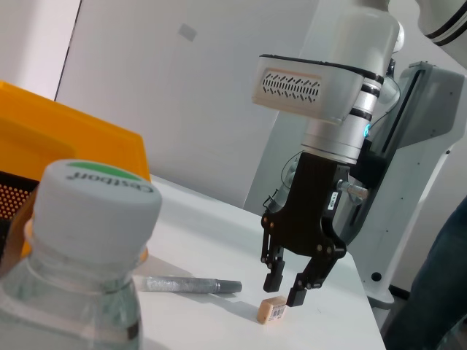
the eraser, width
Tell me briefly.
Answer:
Approximately 3.2 cm.
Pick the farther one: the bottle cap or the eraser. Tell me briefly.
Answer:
Farther: the eraser
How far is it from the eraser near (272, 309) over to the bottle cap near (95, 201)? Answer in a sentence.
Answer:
It's about 35.8 cm.
